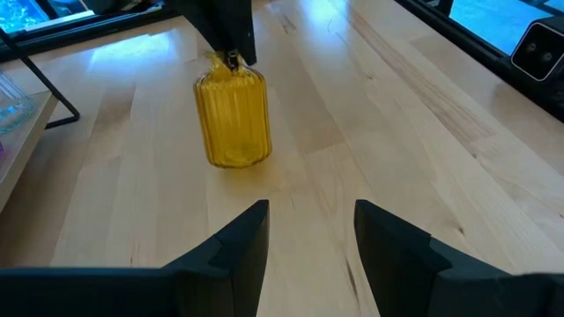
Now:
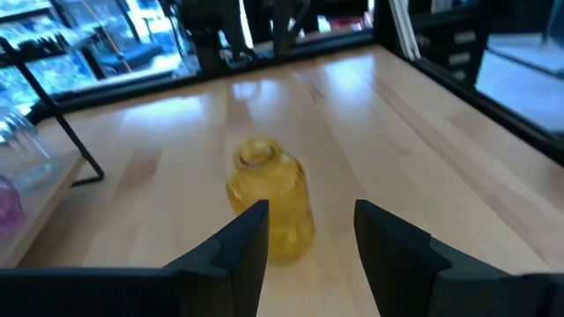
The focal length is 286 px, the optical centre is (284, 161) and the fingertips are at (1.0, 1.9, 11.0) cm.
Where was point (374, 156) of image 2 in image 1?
[341, 83]
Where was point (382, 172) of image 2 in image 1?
[348, 97]
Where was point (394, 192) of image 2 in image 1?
[357, 114]
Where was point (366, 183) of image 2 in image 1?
[332, 108]
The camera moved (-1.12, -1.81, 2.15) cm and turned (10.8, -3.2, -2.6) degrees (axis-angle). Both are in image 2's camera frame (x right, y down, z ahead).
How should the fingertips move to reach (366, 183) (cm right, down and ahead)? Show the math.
Match in image 1: (332, 108)
Lens distortion: small
Corrected for the turn = (332, 108) rotated by (-10.8, 3.2, 2.6) degrees = (349, 165)
Shift in y = 165 - 183 = -18 px
Pixels from centre = 165 - 161 = 4 px
Depth = (focal length * move down - pixels from centre * move ahead) / shift = (286 * (-1.81) - 4 * 2.15) / (-18) = (-517.66 - 8.6) / (-18) = -526.26 / (-18) = 29.2 cm
Right of the camera = (x - centre x) * depth / focal length = (366 - 284) * 29.2 / 286 = 8.4 cm
Down from the camera = (y - centre y) * depth / focal length = (183 - 161) * 29.2 / 286 = 2.2 cm
Offset = (right, down, depth) - fingertips = (8.4, 2.2, 29.2) - (1.0, 1.9, 11.0) = (7.4, 0.3, 18.2) cm
Between the fingers? no
